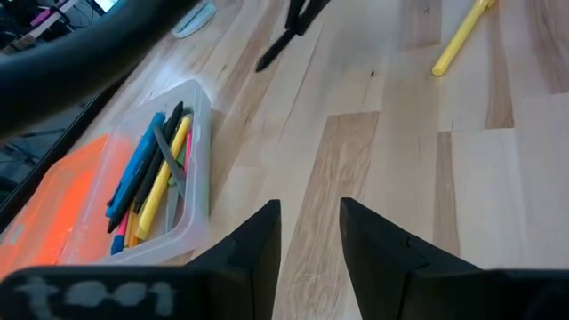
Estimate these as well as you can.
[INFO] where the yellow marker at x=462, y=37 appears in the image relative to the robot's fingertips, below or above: above
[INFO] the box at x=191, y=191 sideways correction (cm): 9 left
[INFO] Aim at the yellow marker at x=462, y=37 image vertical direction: up
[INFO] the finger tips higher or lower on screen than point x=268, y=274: higher
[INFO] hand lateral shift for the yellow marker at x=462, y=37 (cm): 14 right
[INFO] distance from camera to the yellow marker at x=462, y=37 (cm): 24
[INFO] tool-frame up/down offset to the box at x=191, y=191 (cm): 5 down
